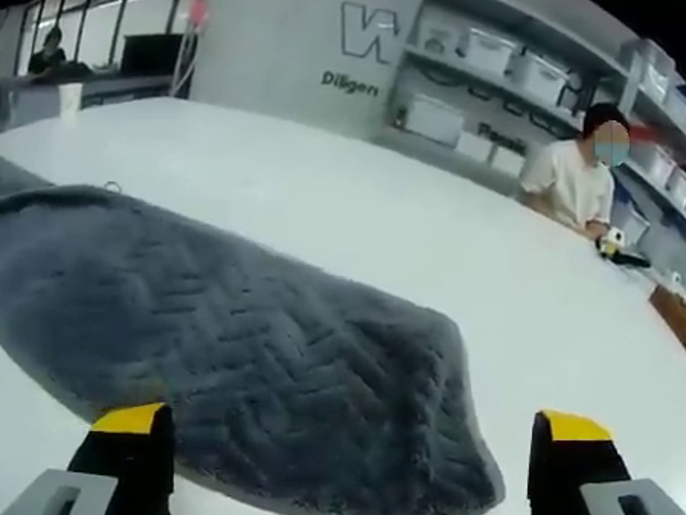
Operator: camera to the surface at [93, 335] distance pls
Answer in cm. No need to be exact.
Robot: Around 13 cm
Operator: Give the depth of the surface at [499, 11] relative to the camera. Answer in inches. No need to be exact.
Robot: Around 59 in
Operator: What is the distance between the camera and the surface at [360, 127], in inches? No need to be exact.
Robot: Around 97 in
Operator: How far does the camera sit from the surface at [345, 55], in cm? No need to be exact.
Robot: Around 221 cm
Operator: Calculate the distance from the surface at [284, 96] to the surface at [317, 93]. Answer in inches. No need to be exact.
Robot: Around 11 in
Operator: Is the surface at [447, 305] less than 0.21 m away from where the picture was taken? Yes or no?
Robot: No
